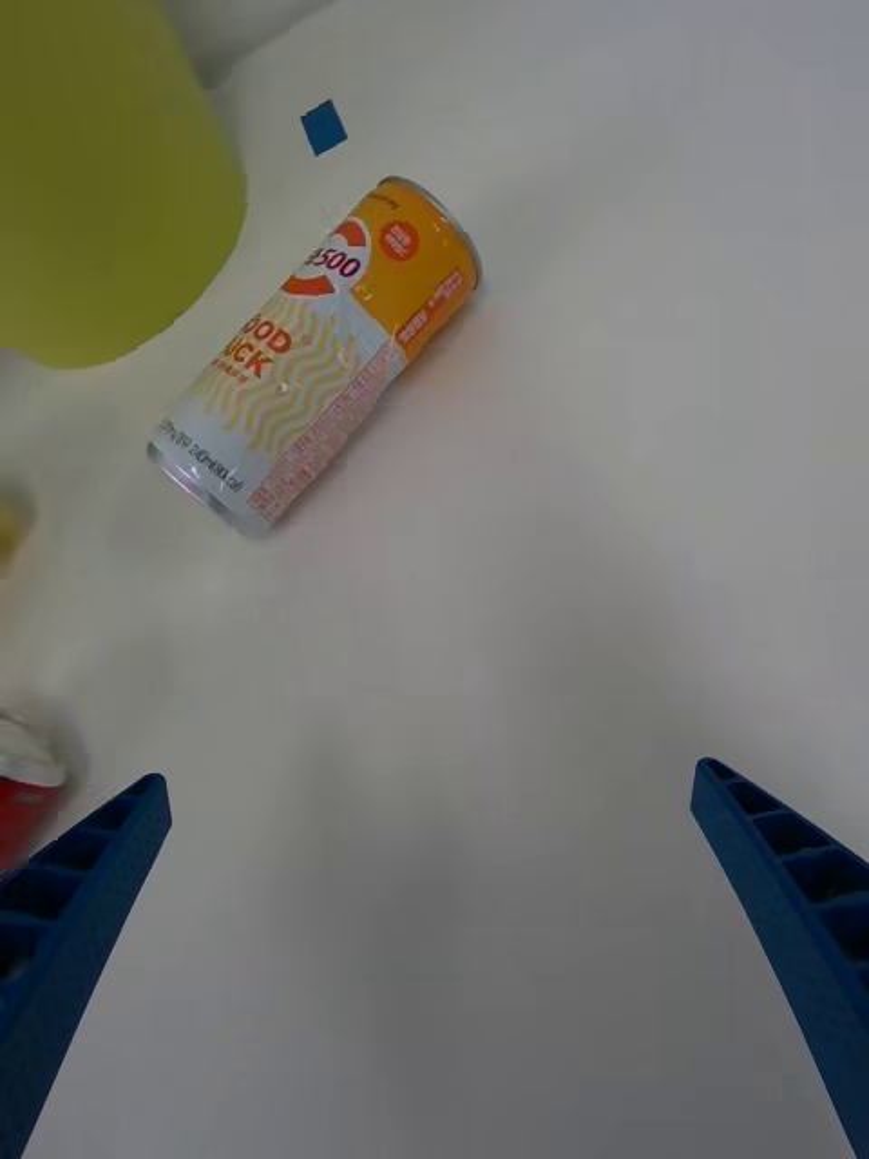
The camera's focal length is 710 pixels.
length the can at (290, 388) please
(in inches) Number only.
5.1
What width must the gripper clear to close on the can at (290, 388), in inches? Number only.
2.0
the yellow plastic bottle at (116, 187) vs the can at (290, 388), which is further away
yellow plastic bottle
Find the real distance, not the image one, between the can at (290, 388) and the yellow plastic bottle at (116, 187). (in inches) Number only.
5.3
